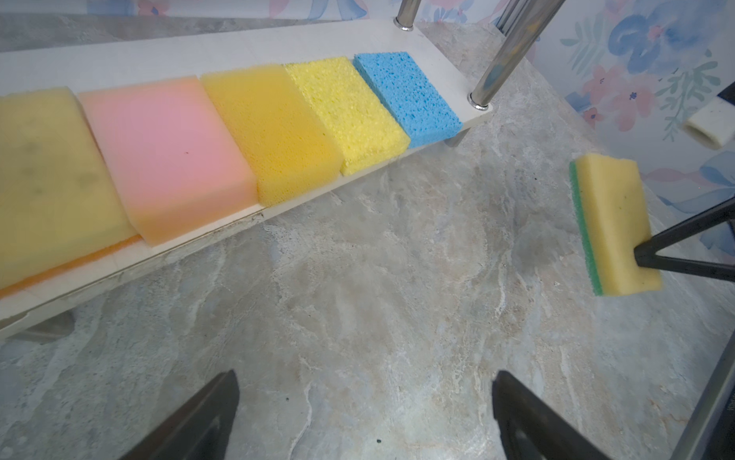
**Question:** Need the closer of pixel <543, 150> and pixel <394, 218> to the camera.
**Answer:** Should be pixel <394, 218>.

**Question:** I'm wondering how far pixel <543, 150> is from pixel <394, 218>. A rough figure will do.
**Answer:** 34 centimetres or so.

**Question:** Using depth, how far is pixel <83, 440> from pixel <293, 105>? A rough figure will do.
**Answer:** It's about 26 centimetres.

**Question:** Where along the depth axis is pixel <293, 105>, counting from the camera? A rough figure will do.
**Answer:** Pixel <293, 105> sits about 22 centimetres away.

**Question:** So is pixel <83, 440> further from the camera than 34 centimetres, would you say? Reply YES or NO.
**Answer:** NO

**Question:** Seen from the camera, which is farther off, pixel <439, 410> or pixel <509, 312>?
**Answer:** Farther: pixel <509, 312>

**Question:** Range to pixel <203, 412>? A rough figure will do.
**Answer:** It's roughly 7 centimetres from the lens.

